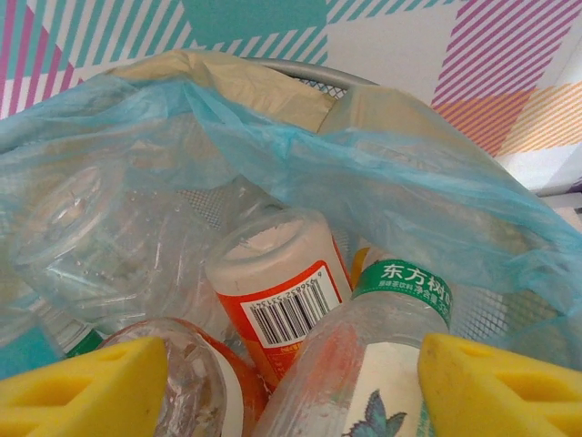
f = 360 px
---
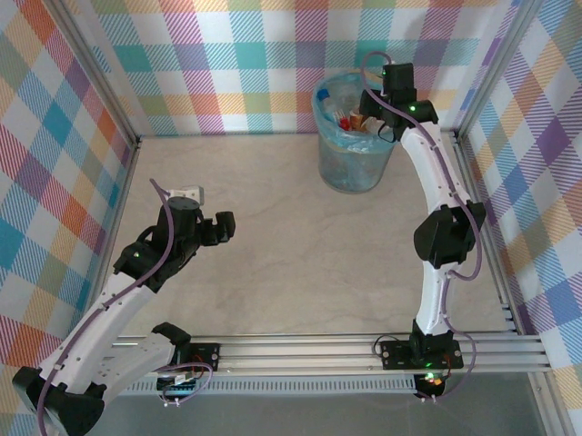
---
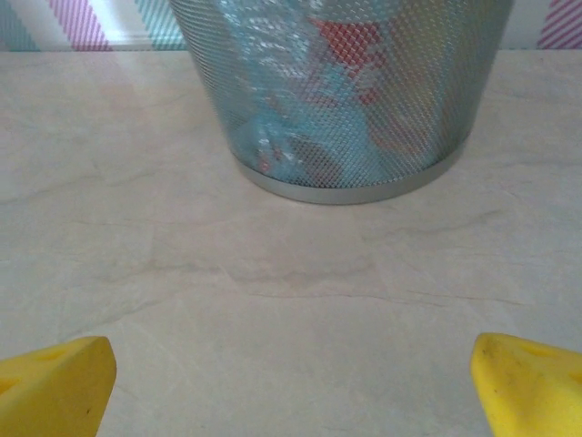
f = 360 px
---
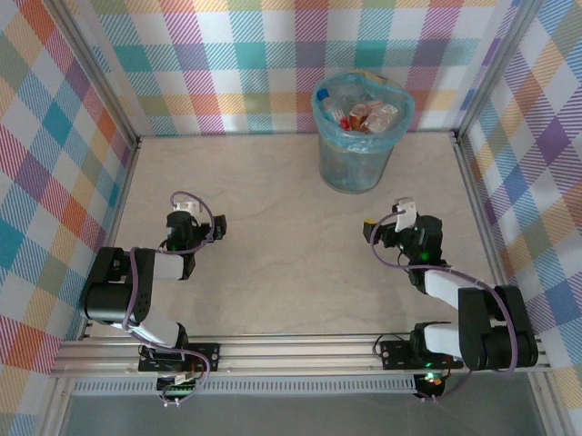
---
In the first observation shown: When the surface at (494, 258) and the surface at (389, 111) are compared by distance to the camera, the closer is the surface at (494, 258).
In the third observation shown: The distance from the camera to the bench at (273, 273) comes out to 9 in.
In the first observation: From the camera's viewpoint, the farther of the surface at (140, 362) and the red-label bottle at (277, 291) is the red-label bottle at (277, 291).
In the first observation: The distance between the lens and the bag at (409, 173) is 5 in.
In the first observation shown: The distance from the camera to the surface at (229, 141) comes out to 7 in.
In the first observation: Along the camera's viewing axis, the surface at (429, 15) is 9 in out.
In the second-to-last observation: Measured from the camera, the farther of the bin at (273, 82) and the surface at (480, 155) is the surface at (480, 155).
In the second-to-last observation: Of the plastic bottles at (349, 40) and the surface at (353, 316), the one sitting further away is the surface at (353, 316).
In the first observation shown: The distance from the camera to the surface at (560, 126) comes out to 14 in.
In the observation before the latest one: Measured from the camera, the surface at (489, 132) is 11 in away.
